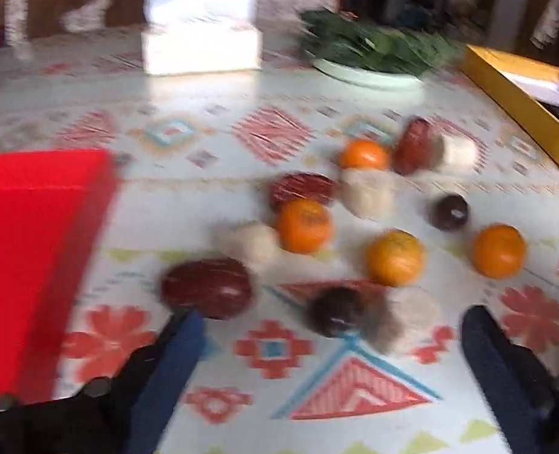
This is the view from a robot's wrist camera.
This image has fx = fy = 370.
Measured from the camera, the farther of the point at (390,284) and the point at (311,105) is the point at (311,105).
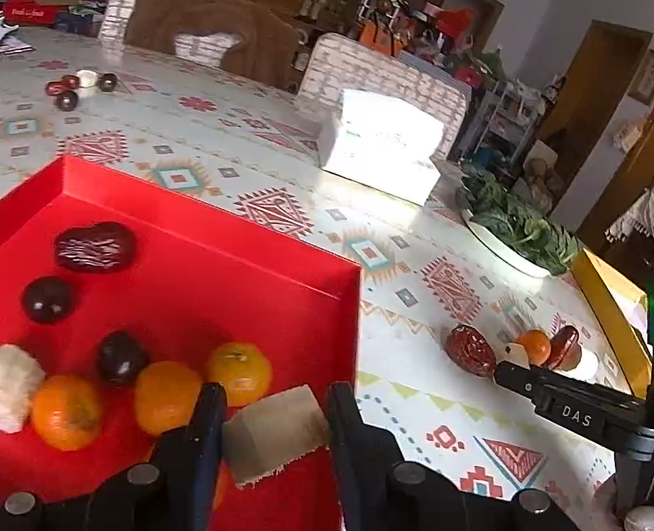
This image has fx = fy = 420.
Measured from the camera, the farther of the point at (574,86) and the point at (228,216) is the point at (574,86).
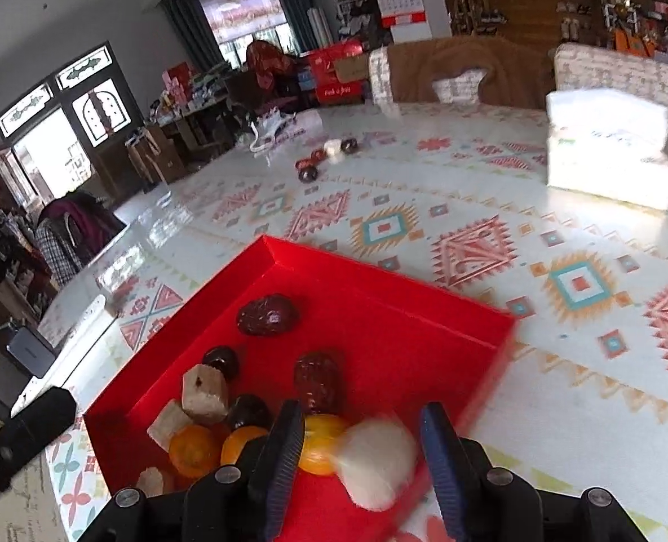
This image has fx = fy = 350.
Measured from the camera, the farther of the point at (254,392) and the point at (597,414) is the point at (254,392).
